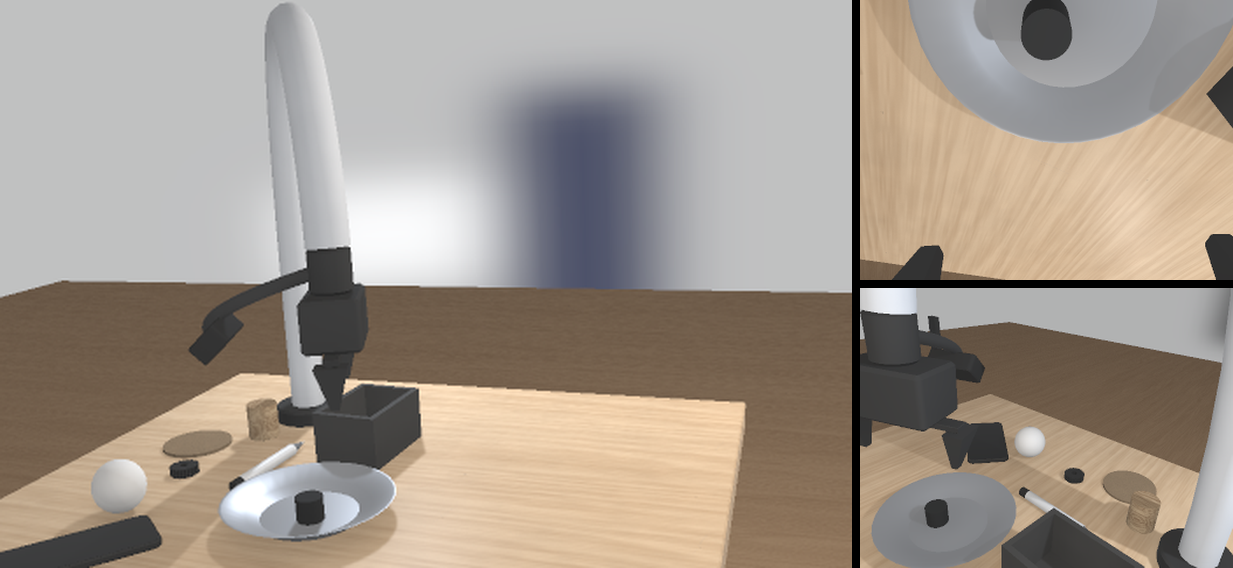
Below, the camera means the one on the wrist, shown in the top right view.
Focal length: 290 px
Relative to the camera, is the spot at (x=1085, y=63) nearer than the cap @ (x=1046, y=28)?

no

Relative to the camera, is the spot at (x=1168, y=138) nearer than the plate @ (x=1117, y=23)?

no

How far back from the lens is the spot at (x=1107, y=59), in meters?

0.199 meters

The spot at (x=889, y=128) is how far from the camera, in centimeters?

24.0 centimeters

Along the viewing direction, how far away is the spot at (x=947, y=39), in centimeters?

17.5 centimeters

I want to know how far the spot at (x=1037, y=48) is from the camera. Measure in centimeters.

16.7 centimeters

